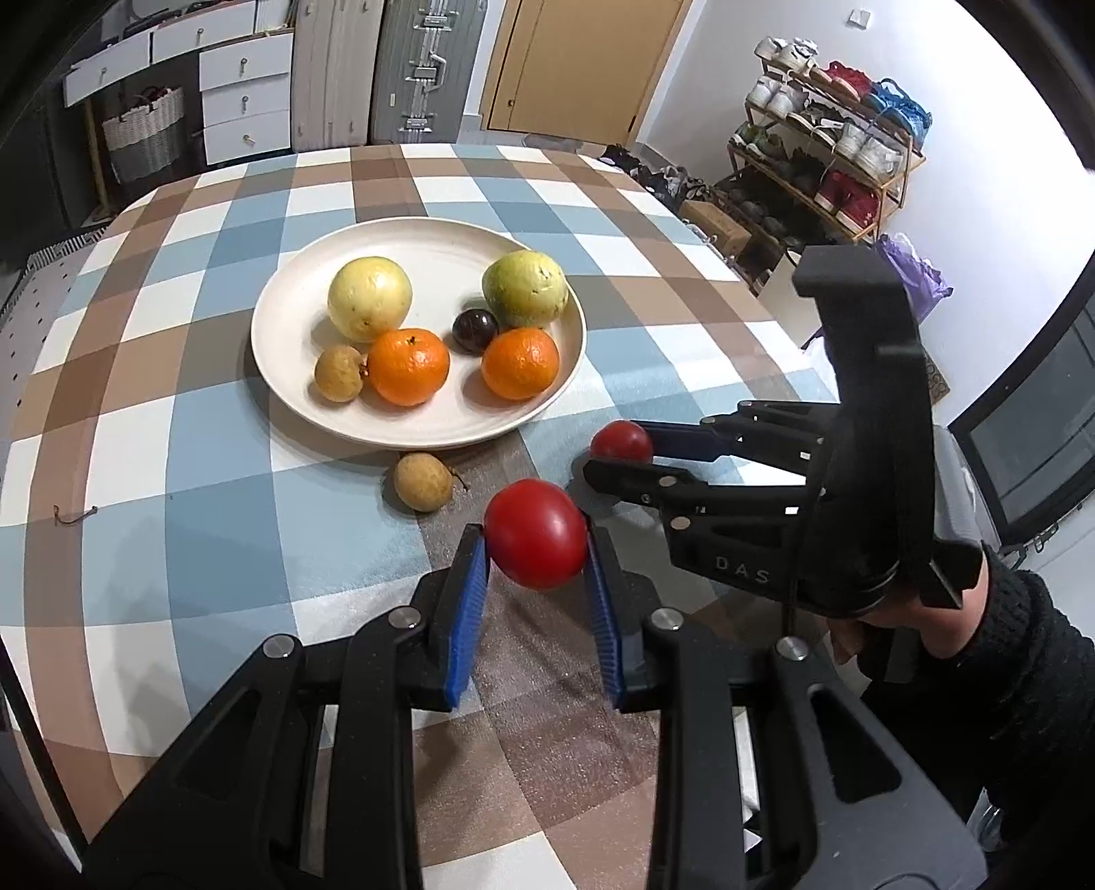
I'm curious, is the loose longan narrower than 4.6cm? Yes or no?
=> yes
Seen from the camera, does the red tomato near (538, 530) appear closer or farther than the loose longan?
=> closer
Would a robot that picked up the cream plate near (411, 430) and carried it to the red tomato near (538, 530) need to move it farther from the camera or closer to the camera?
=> closer
